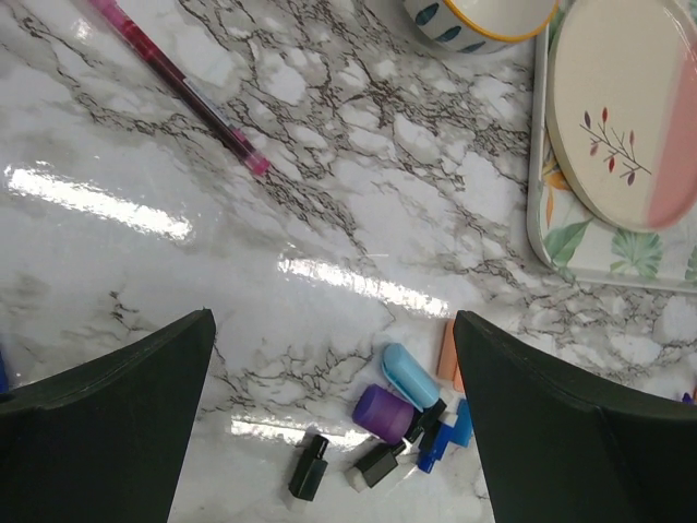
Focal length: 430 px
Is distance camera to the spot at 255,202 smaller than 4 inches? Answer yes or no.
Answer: No.
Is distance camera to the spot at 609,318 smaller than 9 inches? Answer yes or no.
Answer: No.
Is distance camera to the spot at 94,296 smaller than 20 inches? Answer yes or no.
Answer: Yes.
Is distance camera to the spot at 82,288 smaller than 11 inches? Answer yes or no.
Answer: Yes.
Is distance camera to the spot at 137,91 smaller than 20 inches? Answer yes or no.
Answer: Yes.
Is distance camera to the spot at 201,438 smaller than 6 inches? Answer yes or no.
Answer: No.
